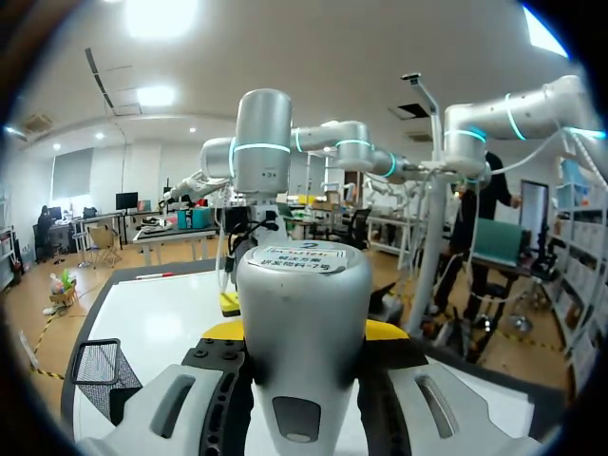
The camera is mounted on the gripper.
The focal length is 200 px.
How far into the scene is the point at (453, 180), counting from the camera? 28.8 inches
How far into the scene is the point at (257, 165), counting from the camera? 11.5 inches
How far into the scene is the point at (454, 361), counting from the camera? 9.4 inches
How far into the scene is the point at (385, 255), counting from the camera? 144.9 inches
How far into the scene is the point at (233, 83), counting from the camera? 83.0 inches
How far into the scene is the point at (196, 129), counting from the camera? 137.0 inches
